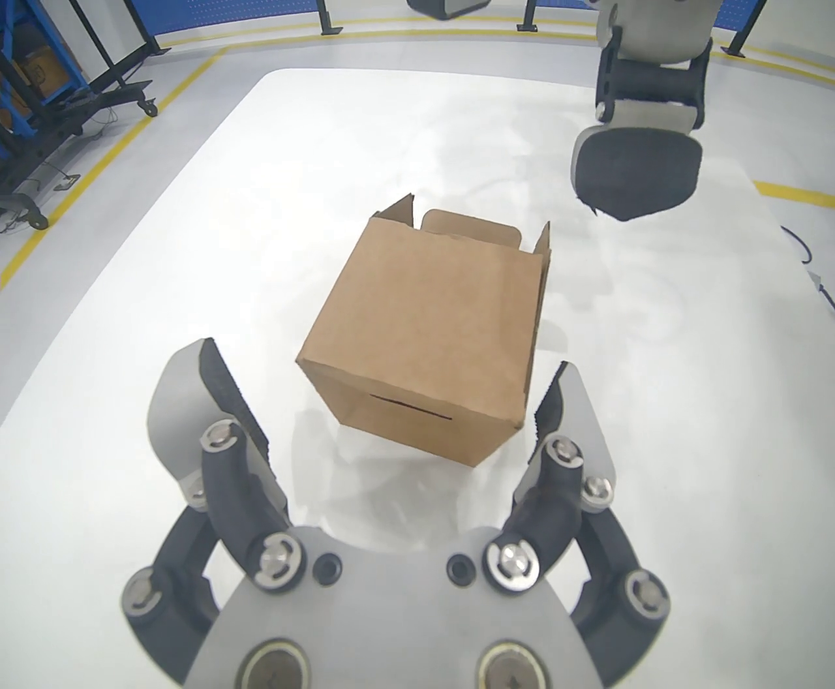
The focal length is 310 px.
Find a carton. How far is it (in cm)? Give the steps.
Position in the image: (430, 338)
Endpoints: (324, 303), (533, 352)
Apparent size = sqrt((533 - 324)^2 + (352 - 303)^2) = 215 px
Real size: about 7.8 cm
Distance = focal length * real size / apparent size = 310 * 7.8 / 215 = 11.2 cm
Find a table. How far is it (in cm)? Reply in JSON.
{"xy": [391, 132], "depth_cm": 33.0}
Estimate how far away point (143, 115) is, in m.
1.754
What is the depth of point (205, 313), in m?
0.222
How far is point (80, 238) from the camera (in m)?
1.230
